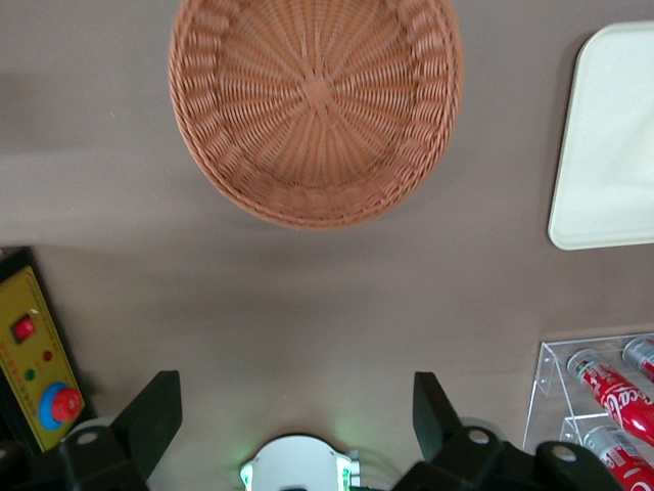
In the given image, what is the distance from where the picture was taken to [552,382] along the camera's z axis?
63.1cm

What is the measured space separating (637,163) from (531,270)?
0.599 feet

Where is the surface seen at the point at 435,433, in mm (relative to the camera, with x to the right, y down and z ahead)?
(31, 54, 116)

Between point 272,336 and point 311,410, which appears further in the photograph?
point 311,410

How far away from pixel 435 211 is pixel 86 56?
43.5cm

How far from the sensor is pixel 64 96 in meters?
0.43

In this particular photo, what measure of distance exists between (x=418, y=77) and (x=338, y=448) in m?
0.58

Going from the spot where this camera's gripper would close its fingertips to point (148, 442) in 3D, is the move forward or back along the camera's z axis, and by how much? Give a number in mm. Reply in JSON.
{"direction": "back", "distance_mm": 42}

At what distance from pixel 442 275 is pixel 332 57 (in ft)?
1.02

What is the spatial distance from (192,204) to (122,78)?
0.506 ft

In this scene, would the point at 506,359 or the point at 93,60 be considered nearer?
the point at 93,60

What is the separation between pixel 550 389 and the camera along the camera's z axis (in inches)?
25.10

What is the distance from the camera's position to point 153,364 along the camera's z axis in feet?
1.91

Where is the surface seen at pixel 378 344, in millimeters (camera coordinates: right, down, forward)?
(72, 138, 588)

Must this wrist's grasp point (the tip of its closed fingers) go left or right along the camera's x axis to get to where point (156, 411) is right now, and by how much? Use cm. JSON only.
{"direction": "left", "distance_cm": 4.4}

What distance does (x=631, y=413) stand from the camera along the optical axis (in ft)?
1.63

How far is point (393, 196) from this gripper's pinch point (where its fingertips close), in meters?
0.31

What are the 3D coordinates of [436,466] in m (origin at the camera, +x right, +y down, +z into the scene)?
(0.024, 0.048, 0.088)

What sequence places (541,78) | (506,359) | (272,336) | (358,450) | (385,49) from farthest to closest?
(358,450)
(506,359)
(272,336)
(541,78)
(385,49)

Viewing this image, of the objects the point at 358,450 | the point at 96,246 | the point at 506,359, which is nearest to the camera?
the point at 96,246

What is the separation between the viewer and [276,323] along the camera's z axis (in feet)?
1.85

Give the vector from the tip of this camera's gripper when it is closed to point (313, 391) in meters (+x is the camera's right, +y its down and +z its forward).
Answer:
(-0.014, 0.166, 0.453)

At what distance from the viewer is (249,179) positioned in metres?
0.45

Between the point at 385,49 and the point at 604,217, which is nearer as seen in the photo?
the point at 385,49

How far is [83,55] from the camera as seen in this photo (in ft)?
1.38

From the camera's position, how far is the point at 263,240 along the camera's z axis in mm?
514

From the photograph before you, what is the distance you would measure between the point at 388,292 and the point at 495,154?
0.734 ft
